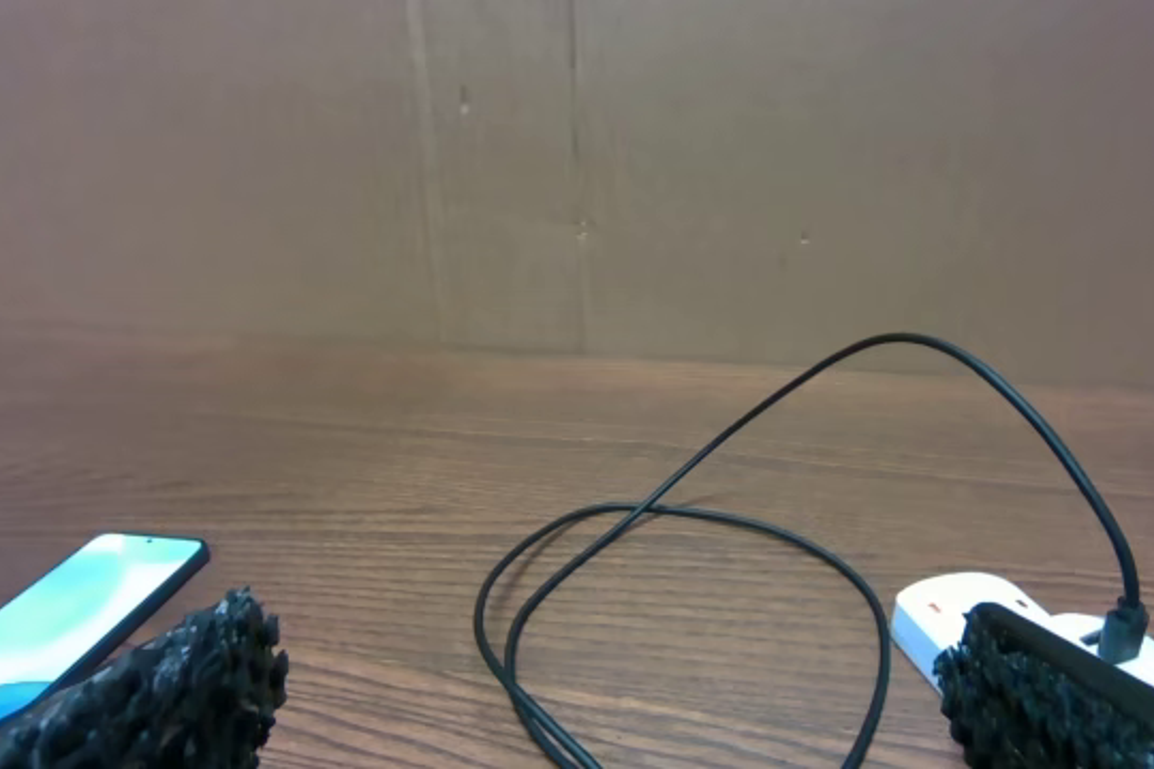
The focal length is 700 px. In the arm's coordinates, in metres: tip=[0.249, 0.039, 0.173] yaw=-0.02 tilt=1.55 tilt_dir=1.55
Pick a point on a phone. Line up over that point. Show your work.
Phone: pixel (39, 644)
Going straight down, the gripper lands: below the picture
Offset right in the picture ~ -0.291 m
Offset up in the picture ~ 0.173 m
Picture right, in the arm's axes = (cos(yaw), sin(yaw)) = (cos(-0.02), sin(-0.02)) = (1.000, -0.020)
Picture up, in the arm's axes = (-sin(yaw), cos(yaw)) = (0.020, 1.000)
Move = offset right * picture right + offset up * picture up = -0.291 * (1.000, -0.020) + 0.173 * (0.020, 1.000) = (-0.288, 0.179) m
Goal = tip + move = (0.249, 0.039) + (-0.288, 0.179) = (-0.039, 0.218) m
Distance to move = sqrt((-0.288)**2 + 0.179**2) = 0.339 m
Lined up before the move (within 0.02 m)? 0.339 >= 0.02, so no
